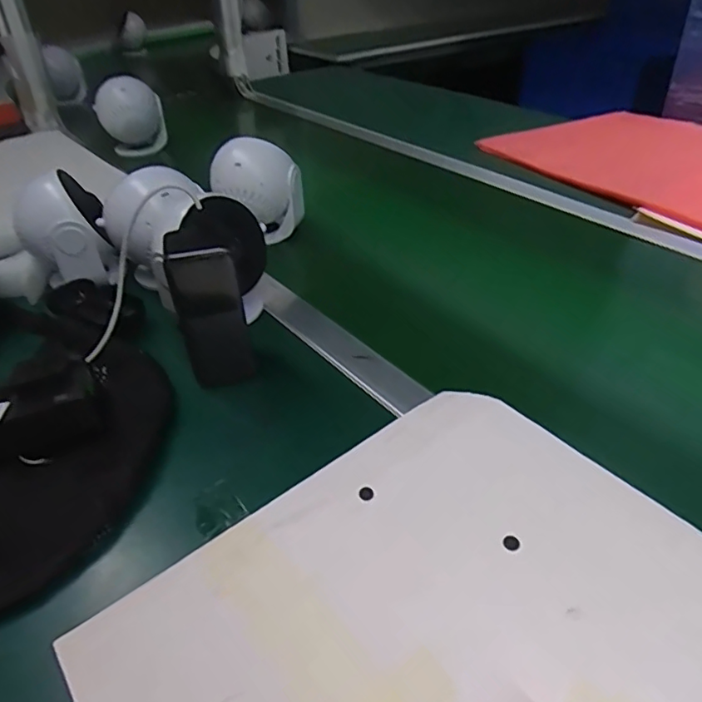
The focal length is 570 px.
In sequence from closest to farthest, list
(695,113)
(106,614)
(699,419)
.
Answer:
(106,614)
(695,113)
(699,419)

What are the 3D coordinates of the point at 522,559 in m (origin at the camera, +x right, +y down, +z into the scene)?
(0.109, 0.133, 0.360)

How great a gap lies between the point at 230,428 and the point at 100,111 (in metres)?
0.759

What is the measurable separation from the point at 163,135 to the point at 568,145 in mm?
743

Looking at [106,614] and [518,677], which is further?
[106,614]

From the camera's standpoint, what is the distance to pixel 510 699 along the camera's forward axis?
0.294 meters

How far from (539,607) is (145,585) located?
0.242m

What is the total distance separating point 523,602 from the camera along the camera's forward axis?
338 mm

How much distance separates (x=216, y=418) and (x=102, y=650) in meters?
0.188

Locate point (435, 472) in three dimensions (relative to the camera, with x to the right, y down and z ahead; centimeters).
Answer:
(6.2, 8.9, 41.5)

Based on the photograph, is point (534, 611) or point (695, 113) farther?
point (695, 113)

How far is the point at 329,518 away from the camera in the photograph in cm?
38.8

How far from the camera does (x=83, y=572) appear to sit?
1.213 ft

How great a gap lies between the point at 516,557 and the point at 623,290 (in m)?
1.097

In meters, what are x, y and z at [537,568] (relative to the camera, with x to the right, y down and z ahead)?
(0.117, 0.136, 0.354)

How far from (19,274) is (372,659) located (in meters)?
0.574

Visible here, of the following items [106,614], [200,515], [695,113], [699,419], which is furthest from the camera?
[699,419]

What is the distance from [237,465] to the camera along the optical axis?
42.8 cm

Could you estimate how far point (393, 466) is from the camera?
0.421 m

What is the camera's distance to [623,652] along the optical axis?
1.018ft

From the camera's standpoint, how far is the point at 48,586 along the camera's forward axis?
1.175 ft

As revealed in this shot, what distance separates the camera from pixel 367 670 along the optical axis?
0.313 metres

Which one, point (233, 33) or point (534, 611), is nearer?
point (534, 611)
